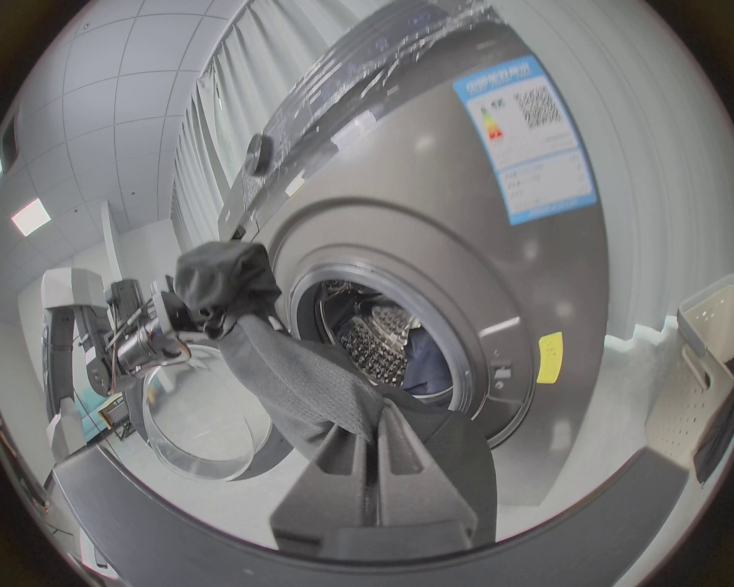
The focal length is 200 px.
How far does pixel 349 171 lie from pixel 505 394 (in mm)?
277

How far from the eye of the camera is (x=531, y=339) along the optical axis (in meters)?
0.139

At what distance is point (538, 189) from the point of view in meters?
0.097

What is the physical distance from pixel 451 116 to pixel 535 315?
16.5cm

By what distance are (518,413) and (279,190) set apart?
1.295 ft

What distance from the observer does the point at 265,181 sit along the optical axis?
0.222 m

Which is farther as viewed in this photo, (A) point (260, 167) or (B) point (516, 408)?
(A) point (260, 167)

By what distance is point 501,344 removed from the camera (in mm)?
160

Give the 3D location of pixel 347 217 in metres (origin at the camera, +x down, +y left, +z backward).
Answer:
(-0.079, 0.022, -0.200)

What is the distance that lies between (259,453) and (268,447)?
0.093ft

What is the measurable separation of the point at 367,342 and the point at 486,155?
59.4cm

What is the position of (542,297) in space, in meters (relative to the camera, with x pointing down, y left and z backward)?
(0.004, -0.134, -0.123)

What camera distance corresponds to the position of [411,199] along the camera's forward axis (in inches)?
5.98

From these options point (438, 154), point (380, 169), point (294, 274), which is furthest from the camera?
point (294, 274)

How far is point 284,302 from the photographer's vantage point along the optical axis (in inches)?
14.00

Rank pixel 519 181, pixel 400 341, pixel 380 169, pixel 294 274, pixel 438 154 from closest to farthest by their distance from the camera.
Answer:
pixel 519 181 → pixel 438 154 → pixel 380 169 → pixel 294 274 → pixel 400 341

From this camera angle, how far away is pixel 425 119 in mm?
115

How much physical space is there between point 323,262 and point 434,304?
0.146 metres

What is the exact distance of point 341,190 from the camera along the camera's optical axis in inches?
7.17

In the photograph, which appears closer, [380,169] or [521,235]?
[521,235]

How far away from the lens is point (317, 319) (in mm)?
411

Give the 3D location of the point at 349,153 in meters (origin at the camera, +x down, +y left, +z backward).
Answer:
(-0.127, 0.017, -0.159)

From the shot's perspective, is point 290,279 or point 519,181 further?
point 290,279
